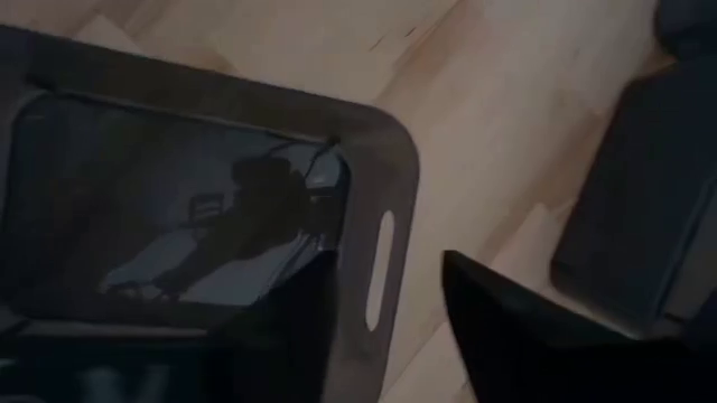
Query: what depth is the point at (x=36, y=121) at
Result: Its depth is about 18 cm.
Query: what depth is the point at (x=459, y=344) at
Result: Its depth is about 9 cm.
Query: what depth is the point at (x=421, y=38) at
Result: Its depth is about 23 cm.
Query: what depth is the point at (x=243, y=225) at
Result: Its depth is about 21 cm.
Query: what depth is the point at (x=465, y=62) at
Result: Its depth is about 24 cm.
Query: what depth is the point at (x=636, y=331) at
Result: Its depth is about 20 cm.
